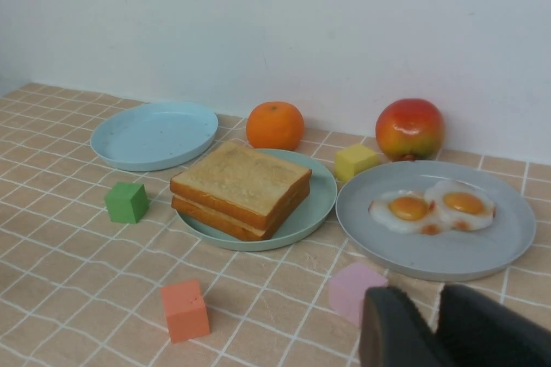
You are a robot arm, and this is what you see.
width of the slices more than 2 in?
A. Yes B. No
A
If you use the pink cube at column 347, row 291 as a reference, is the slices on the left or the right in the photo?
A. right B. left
B
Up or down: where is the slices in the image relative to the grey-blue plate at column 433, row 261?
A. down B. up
B
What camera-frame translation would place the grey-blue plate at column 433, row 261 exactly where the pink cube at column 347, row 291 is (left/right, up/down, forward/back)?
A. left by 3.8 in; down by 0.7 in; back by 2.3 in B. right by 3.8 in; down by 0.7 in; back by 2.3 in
A
